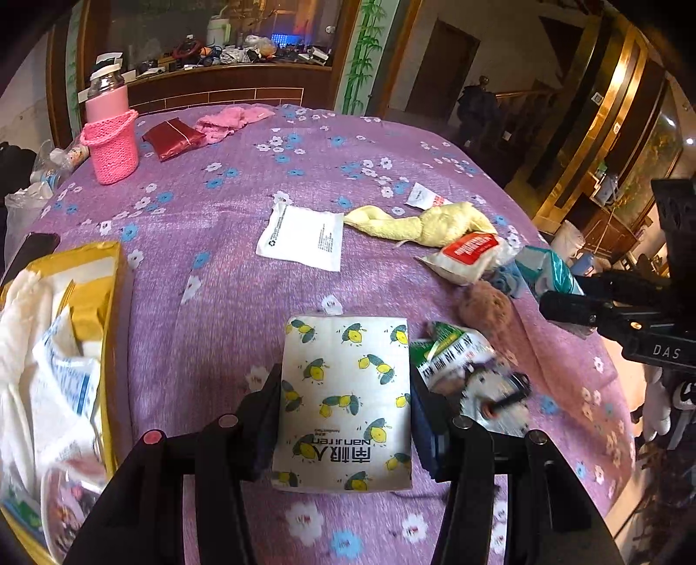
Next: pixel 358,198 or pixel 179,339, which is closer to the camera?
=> pixel 179,339
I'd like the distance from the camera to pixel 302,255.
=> 9.3 inches
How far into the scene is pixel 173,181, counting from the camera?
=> 10.7 inches
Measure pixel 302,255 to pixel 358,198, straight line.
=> 5.1 inches
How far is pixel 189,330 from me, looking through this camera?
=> 6.5 inches
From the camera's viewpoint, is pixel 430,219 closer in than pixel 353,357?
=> no
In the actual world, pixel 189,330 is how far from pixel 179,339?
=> 0.4 inches
